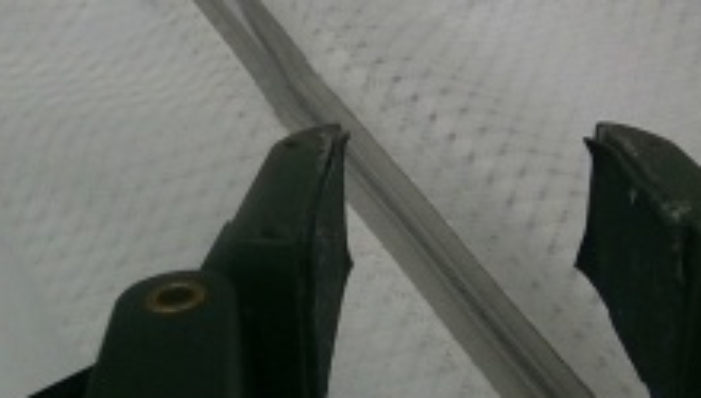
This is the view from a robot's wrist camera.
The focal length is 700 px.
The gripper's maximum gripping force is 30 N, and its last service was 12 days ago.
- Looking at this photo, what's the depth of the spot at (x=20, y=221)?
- 0.195 m.
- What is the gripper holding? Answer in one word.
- Nothing
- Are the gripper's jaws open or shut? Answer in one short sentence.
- The gripper's jaws are open.
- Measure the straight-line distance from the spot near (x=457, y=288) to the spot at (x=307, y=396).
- 0.082 m.
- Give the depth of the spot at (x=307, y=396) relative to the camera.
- 0.079 m.
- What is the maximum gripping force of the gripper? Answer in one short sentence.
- The gripper's maximum gripping force is 30 N.
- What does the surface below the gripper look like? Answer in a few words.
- Whitish with a faint textured pattern
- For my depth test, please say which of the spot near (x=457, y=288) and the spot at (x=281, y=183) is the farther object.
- The spot near (x=457, y=288).
